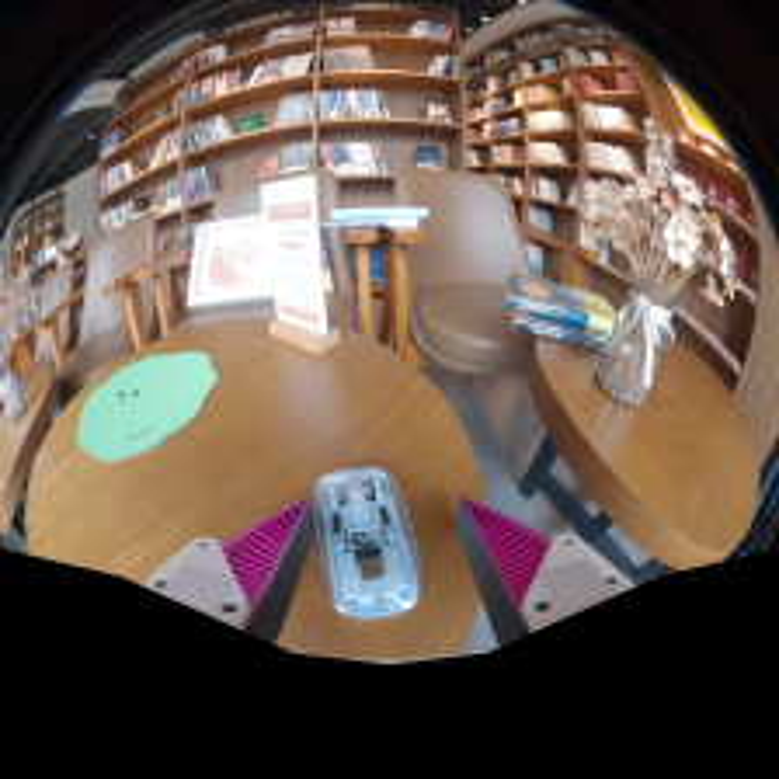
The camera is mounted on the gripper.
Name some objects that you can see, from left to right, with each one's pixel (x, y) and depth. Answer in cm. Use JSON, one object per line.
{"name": "white picture frame", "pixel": [231, 259], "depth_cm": 79.5}
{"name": "brown leather chair", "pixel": [241, 199], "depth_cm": 79.1}
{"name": "white menu sign", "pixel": [290, 203], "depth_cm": 29.2}
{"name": "book", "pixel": [426, 154], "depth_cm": 148.2}
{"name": "brown leather chair", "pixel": [457, 279], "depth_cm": 94.8}
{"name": "book", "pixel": [523, 321], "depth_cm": 42.4}
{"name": "book", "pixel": [533, 252], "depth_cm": 229.5}
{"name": "book", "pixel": [540, 220], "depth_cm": 228.1}
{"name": "book", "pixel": [565, 304], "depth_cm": 43.3}
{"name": "glass vase", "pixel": [641, 335], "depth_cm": 24.7}

